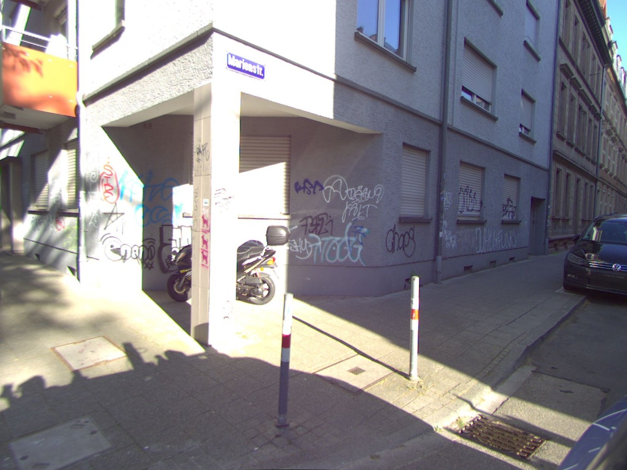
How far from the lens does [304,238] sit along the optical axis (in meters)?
6.83

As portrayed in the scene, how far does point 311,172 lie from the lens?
267 inches

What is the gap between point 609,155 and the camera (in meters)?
29.1

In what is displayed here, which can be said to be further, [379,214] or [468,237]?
[468,237]

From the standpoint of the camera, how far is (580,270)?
318 inches

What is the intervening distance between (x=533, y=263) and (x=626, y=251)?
5.19 metres

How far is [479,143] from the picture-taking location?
10151mm

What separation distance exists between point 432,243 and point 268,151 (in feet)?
13.1

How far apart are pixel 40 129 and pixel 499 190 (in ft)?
39.5

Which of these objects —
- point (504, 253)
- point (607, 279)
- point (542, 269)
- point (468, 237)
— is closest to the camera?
point (607, 279)

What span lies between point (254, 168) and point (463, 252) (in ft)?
18.9

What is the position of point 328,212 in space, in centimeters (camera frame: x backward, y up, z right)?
(-681, 37, 27)

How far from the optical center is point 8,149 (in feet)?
38.8

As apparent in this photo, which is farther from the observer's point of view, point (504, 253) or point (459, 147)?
point (504, 253)

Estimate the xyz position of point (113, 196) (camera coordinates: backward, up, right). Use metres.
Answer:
(-6.61, 0.65, -3.49)

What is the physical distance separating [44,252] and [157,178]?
4966 millimetres

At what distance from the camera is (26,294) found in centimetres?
602

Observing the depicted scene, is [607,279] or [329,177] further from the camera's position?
[607,279]

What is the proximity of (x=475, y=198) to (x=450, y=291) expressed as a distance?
3.80 meters

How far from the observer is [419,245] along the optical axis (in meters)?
7.98

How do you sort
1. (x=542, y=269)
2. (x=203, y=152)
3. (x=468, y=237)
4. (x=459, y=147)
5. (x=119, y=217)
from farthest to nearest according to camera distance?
(x=542, y=269) → (x=468, y=237) → (x=459, y=147) → (x=119, y=217) → (x=203, y=152)

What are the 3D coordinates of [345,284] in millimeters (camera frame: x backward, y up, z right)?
(-6947, -852, 559)

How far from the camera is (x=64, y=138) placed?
26.0ft
